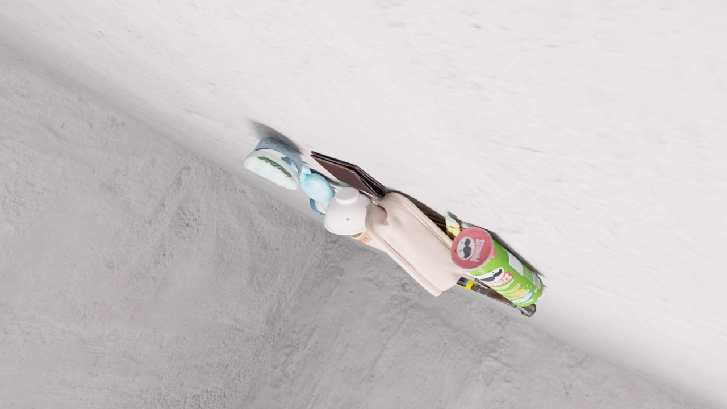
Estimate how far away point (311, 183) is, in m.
1.131
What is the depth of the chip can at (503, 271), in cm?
88.9
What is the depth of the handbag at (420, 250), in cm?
97.2
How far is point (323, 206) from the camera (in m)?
1.324
